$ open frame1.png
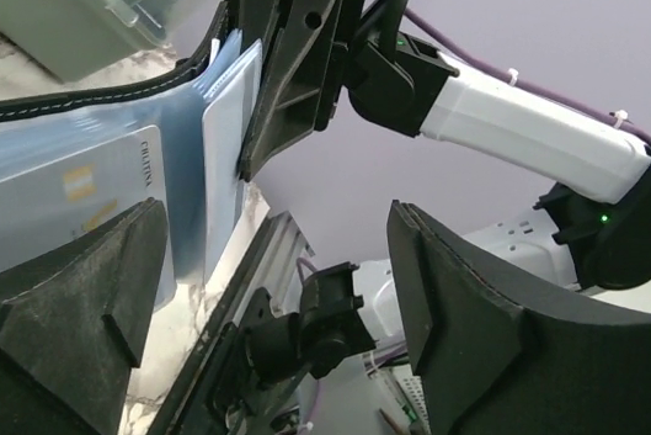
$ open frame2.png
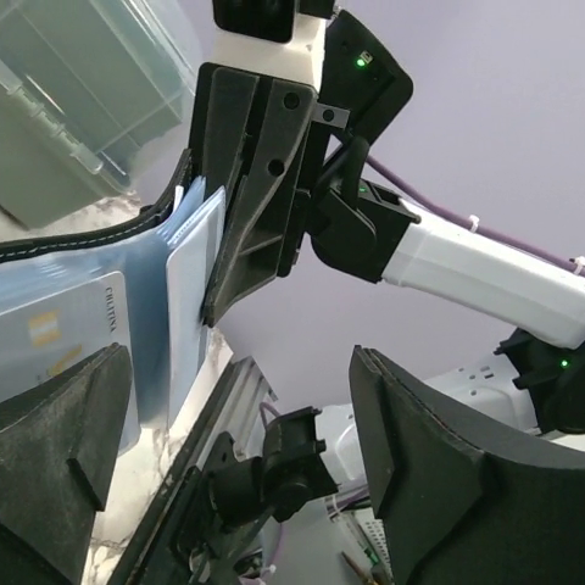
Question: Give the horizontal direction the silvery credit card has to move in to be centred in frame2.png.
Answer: right

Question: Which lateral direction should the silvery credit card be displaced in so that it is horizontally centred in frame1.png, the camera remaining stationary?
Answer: right

